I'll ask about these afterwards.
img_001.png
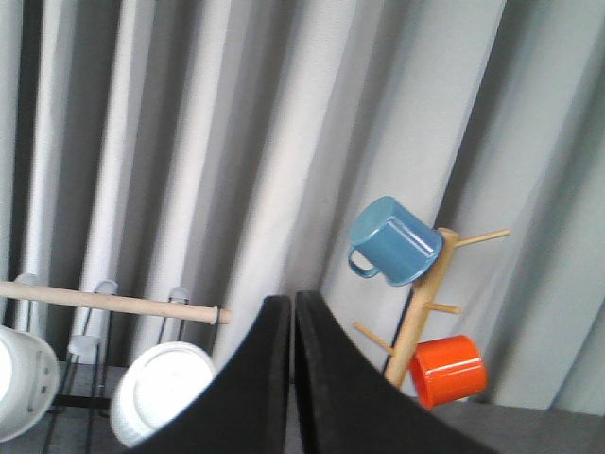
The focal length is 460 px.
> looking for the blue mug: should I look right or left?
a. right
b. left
a
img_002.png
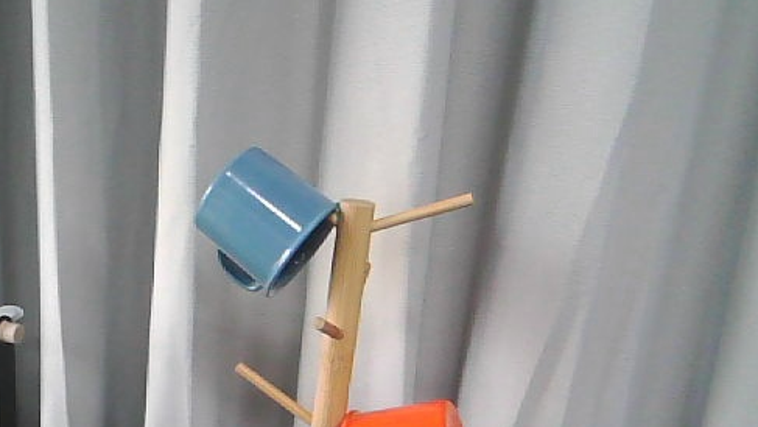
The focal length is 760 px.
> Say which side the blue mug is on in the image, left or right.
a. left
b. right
a
